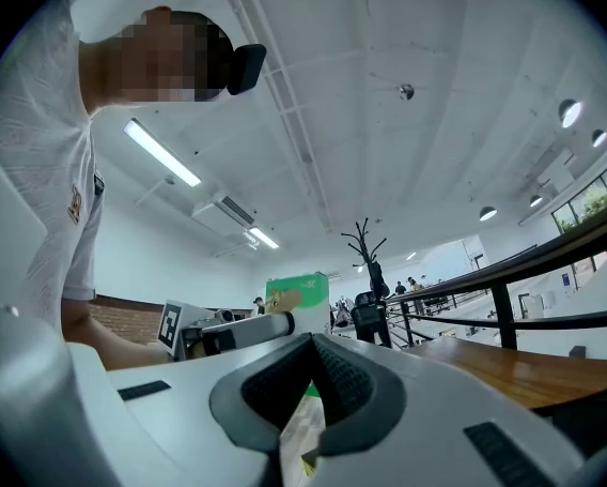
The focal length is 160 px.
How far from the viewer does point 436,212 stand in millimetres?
4799

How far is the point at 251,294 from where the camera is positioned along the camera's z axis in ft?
18.456

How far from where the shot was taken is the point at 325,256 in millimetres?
5622

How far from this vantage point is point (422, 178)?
377.7cm

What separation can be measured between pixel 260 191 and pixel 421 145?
3.859 metres

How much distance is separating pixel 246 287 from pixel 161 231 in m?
3.279

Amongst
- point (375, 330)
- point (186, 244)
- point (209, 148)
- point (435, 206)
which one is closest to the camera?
point (375, 330)

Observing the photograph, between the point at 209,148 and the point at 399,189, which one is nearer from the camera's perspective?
the point at 209,148

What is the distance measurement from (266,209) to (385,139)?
3234mm

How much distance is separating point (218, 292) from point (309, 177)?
3961 mm

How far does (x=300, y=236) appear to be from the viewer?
5762mm

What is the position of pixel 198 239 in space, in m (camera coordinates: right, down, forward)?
(-2.918, -0.140, 4.060)

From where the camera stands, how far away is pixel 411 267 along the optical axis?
5.335 metres

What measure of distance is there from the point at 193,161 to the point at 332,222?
4.210 meters

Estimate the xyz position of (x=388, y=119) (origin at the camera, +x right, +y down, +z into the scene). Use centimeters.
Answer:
(153.7, -231.5, 236.0)

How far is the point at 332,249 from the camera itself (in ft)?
18.434

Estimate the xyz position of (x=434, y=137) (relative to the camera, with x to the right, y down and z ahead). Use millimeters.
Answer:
(2861, -2395, 2605)

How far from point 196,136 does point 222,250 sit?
314.1 centimetres

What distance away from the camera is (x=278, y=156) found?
2896mm

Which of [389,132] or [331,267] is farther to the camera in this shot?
[331,267]

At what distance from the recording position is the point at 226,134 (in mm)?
2298

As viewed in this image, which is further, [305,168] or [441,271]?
[441,271]

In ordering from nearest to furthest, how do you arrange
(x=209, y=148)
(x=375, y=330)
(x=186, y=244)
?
(x=375, y=330), (x=209, y=148), (x=186, y=244)
